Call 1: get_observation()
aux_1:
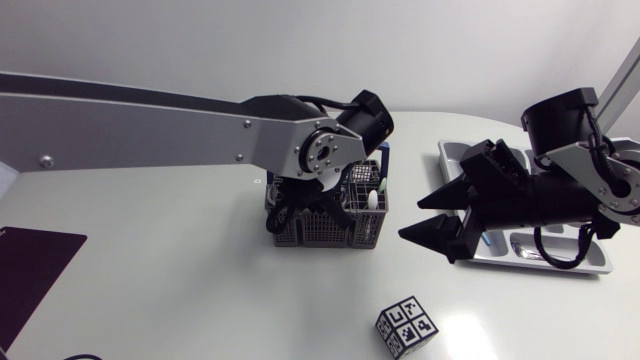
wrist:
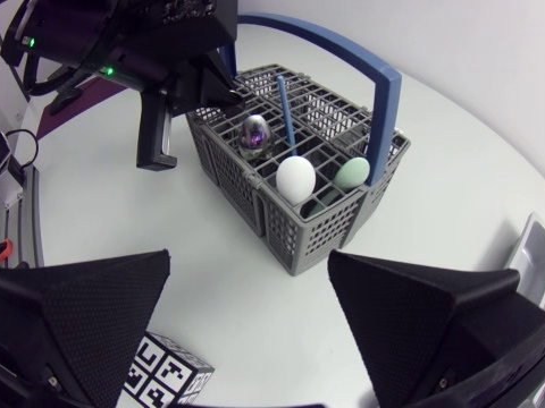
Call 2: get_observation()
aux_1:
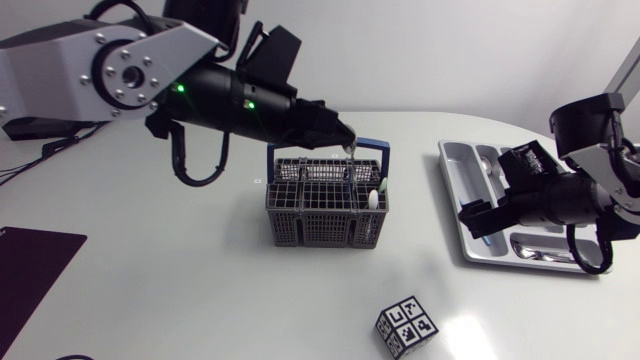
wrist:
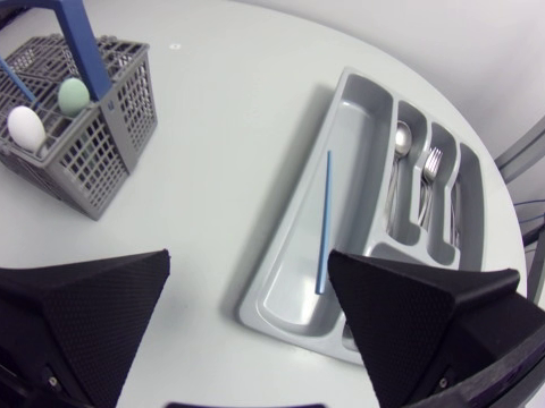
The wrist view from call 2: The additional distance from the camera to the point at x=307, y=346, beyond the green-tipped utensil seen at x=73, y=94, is 7.1 cm.
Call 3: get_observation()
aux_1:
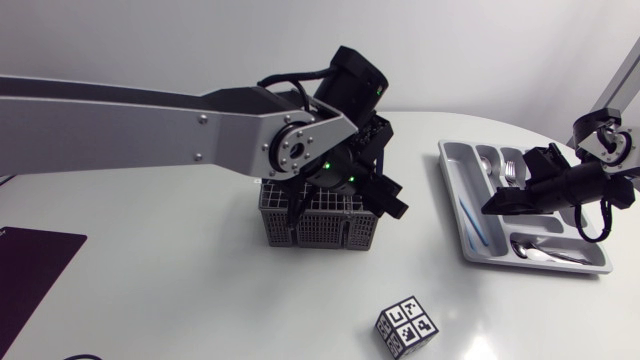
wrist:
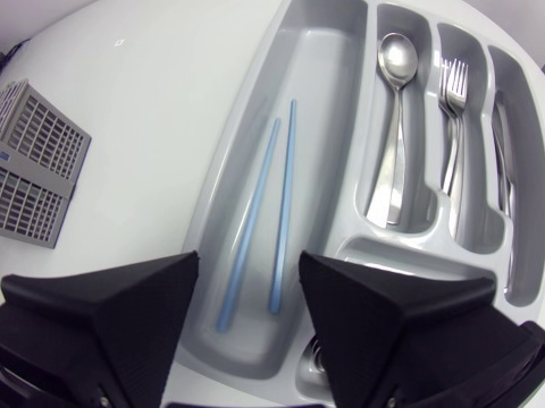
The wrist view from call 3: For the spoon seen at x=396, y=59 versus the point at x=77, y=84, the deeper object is the point at x=77, y=84.
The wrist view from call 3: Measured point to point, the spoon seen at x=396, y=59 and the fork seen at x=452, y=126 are 8.4 cm apart.
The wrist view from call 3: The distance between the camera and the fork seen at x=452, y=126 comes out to 19.4 cm.
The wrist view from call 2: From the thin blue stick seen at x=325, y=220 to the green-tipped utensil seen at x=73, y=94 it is 26.3 cm.
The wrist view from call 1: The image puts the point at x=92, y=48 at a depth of 9.5 cm.
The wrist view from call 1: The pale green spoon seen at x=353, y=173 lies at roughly 17.4 cm from the camera.
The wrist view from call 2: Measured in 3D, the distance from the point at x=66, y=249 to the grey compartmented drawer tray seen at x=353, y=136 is 38.8 cm.
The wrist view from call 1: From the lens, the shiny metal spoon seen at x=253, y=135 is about 19.4 cm away.
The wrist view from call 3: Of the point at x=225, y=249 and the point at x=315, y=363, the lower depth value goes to the point at x=315, y=363.
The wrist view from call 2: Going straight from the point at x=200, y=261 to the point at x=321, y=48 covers 45.5 cm.
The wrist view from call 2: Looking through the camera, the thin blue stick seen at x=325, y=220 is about 28.0 cm away.
